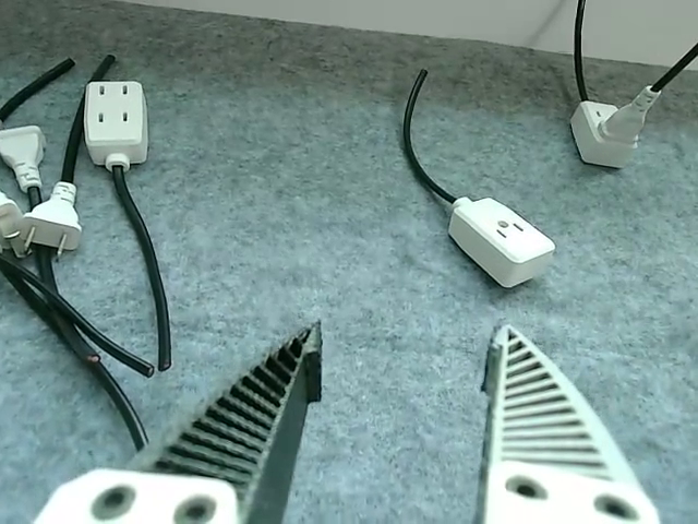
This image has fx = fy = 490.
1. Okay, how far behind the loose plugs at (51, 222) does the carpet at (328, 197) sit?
With the loose plugs at (51, 222) set to zero depth, the carpet at (328, 197) sits at 5.6 centimetres.
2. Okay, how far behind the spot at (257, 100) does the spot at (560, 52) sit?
With the spot at (257, 100) set to zero depth, the spot at (560, 52) sits at 10.2 centimetres.
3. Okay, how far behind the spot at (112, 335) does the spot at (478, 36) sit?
With the spot at (112, 335) set to zero depth, the spot at (478, 36) sits at 21.0 centimetres.
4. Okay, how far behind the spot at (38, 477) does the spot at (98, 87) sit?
With the spot at (38, 477) set to zero depth, the spot at (98, 87) sits at 10.7 centimetres.
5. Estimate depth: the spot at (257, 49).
The distance from the camera to the spot at (257, 49) is 36.7 centimetres.
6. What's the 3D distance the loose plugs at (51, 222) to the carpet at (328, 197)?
Going straight from the loose plugs at (51, 222) to the carpet at (328, 197) covers 13.5 centimetres.
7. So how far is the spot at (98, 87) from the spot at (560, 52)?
A string stretched from the spot at (98, 87) to the spot at (560, 52) would measure 36.6 centimetres.
